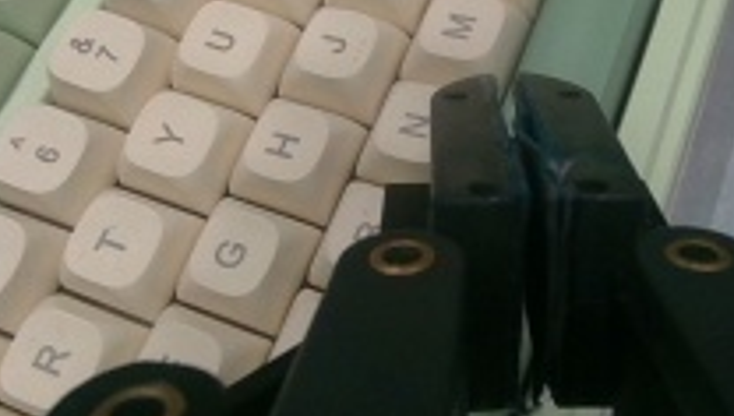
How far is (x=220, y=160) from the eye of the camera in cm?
12.8

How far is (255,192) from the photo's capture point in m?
0.123

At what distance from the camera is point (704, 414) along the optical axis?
2.36 inches

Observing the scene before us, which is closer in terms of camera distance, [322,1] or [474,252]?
[474,252]

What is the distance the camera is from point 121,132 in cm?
13.5

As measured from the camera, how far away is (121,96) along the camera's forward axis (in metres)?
0.133

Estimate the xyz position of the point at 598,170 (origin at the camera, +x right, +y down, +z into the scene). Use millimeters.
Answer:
(26, -4, 82)

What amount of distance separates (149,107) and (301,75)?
0.025 meters

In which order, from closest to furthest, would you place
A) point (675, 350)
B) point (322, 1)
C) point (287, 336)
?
point (675, 350)
point (287, 336)
point (322, 1)

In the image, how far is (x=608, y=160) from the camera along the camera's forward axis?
8.4cm

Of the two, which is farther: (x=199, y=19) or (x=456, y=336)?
(x=199, y=19)

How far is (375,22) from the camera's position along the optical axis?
127 mm

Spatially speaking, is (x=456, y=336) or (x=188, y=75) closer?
(x=456, y=336)

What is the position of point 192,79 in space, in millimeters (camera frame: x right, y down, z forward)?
(-29, -22, 132)

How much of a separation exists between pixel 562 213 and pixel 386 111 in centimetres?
4.8

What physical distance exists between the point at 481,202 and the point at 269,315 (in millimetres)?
48

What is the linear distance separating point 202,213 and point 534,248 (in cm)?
6.1

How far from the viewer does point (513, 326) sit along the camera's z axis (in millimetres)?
84

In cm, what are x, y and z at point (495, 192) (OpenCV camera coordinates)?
(1.4, -0.2, 8.2)

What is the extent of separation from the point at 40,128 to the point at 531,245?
85mm

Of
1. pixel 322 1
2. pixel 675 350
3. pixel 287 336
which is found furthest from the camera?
pixel 322 1

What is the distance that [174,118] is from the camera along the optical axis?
0.424ft

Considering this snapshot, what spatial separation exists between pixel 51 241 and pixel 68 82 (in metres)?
0.026
